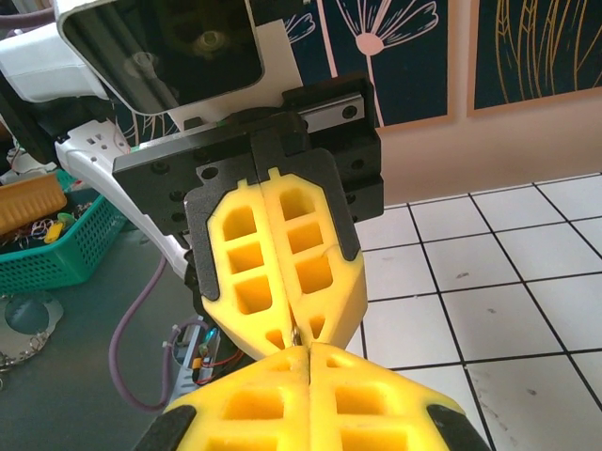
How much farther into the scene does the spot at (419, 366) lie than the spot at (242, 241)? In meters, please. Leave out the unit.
0.277
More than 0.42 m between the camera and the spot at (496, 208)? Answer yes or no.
yes
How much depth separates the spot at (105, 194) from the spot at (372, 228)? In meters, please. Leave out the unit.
0.190
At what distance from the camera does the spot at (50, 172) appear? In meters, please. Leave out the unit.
0.706
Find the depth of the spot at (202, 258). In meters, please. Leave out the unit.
0.116
